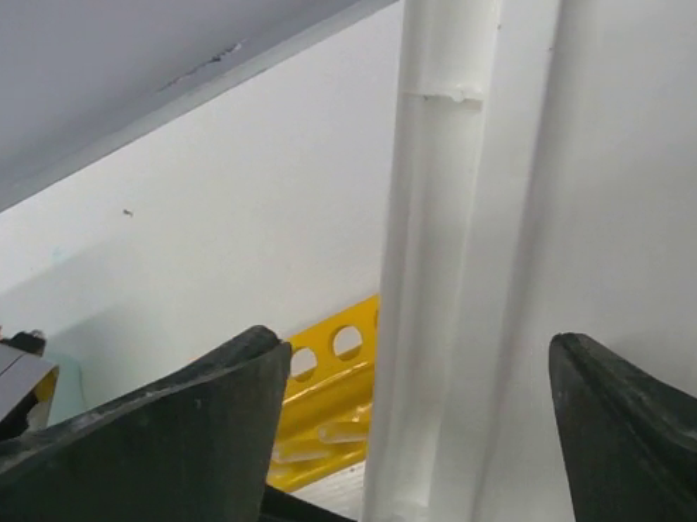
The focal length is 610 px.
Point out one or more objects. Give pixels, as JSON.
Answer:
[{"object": "yellow tube rack", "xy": [327, 401]}]

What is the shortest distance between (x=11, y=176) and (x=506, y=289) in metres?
0.656

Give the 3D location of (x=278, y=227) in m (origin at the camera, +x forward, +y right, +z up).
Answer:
(0.518, -0.056, 0.028)

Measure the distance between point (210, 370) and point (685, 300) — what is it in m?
0.104

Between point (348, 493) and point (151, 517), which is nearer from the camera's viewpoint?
point (151, 517)

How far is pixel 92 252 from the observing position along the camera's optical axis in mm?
595

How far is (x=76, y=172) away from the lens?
2.073ft

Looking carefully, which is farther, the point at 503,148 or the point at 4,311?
the point at 4,311

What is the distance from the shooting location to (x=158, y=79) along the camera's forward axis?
60.6cm

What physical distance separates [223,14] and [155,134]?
13.0 centimetres

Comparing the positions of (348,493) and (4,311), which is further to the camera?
(4,311)

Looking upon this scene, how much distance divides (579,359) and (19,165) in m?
0.671

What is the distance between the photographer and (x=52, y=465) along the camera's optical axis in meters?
0.069

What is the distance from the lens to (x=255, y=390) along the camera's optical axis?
12.8 centimetres

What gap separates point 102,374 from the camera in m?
0.554

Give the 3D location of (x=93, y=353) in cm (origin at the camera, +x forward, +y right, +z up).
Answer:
(56.4, -22.1, -8.2)

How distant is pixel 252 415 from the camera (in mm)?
125

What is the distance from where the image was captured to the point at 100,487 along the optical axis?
0.071 m
